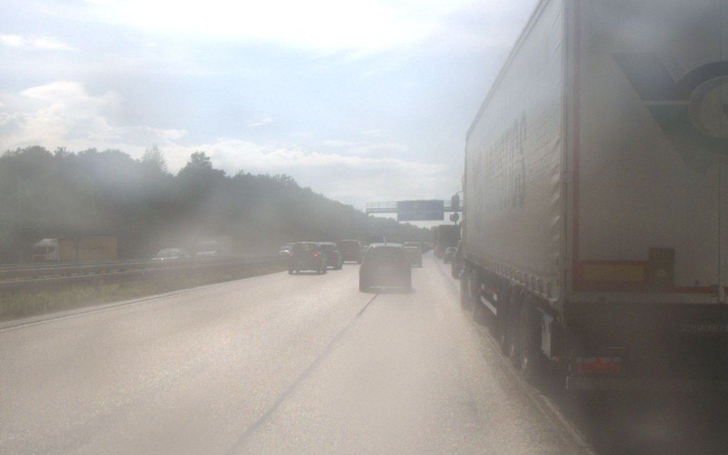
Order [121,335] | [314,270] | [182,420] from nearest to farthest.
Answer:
[182,420]
[121,335]
[314,270]

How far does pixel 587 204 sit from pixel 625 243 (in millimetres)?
507

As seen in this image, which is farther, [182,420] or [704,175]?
[182,420]

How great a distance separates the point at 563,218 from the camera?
24.2 ft

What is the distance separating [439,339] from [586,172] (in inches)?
297

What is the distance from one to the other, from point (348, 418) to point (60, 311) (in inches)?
519

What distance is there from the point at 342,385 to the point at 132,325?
24.2ft

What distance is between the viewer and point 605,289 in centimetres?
717

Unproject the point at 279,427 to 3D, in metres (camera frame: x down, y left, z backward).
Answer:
(1.60, 0.71, -7.39)

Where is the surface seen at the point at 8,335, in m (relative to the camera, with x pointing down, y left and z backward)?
(1.72, 5.96, -14.62)

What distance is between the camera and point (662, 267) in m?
7.12

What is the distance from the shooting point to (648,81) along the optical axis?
720cm

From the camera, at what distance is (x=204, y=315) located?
18438 millimetres

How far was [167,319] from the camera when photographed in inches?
692

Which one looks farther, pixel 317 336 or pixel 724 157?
pixel 317 336

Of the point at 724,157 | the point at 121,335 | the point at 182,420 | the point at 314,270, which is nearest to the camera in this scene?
the point at 724,157

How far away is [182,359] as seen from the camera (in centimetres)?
1181

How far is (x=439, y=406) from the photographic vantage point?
842 centimetres

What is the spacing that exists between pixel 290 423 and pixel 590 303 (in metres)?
2.68

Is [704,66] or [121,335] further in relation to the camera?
[121,335]

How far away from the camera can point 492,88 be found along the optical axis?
24.0ft

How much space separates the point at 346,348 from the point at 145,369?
3465 millimetres

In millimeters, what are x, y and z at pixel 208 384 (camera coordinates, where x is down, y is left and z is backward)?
(1630, 1694, -9579)
